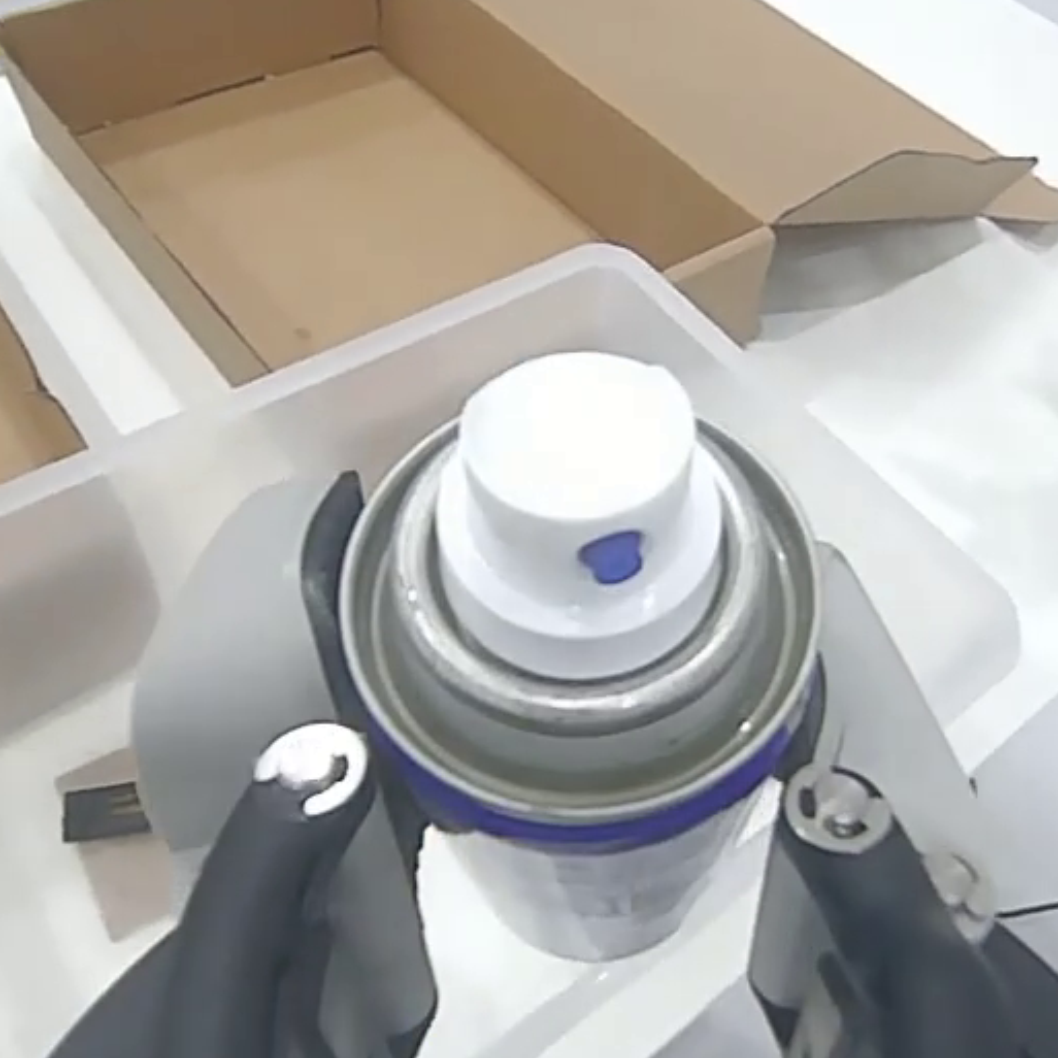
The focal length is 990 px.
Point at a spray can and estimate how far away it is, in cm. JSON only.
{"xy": [574, 588], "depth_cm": 8.9}
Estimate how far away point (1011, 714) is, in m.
0.37
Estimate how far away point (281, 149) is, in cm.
51.7
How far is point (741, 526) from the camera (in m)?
0.10
